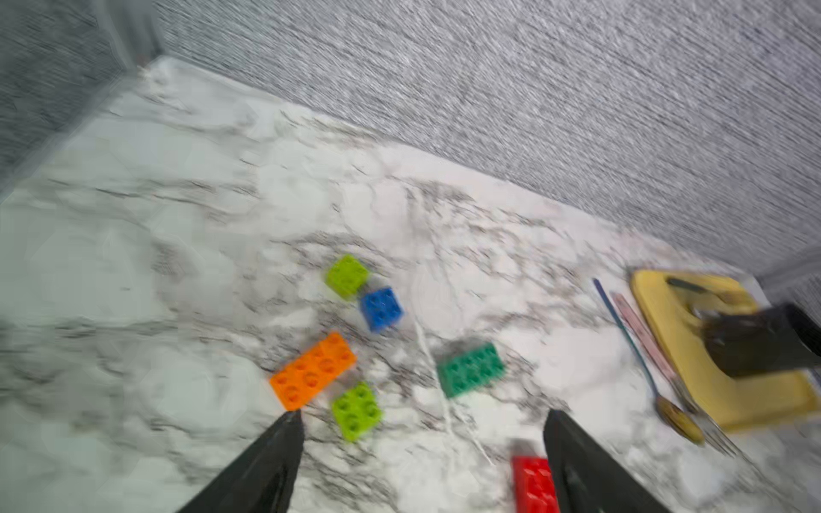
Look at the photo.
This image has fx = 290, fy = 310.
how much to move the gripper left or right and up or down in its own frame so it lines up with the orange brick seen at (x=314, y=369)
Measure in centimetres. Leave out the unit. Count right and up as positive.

[-8.7, -9.4]

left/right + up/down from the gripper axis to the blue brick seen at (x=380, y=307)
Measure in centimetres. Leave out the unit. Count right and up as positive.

[-3.7, -7.3]

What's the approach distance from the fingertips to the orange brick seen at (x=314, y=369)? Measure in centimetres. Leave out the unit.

11.2

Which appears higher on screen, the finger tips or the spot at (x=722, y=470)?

the finger tips

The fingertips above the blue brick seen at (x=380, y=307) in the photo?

no

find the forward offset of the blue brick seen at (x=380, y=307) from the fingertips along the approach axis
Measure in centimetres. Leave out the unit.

16.5

